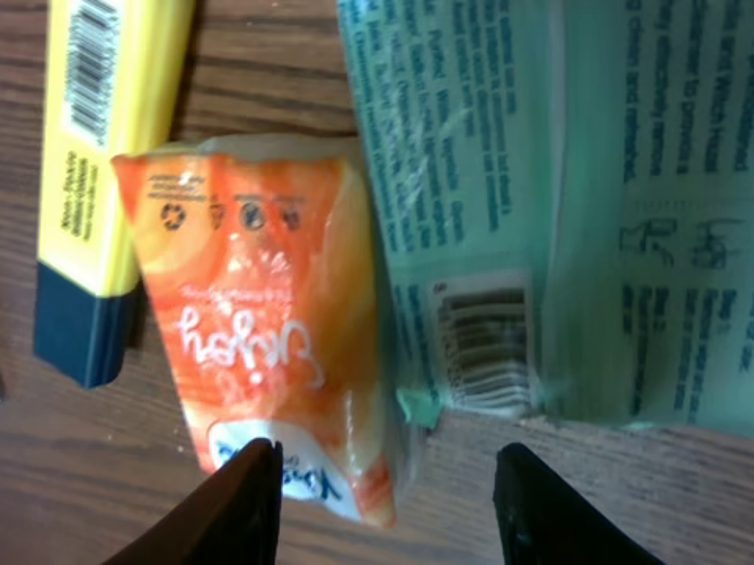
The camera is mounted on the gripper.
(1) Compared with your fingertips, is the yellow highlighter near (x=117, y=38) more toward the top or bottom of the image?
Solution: Top
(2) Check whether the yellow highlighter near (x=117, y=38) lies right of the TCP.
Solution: No
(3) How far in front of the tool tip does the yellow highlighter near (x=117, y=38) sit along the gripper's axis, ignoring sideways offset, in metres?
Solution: 0.031
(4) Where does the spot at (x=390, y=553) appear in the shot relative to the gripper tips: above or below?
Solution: Below
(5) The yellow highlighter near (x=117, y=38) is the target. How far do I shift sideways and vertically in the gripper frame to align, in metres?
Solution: left: 0.051 / up: 0.073
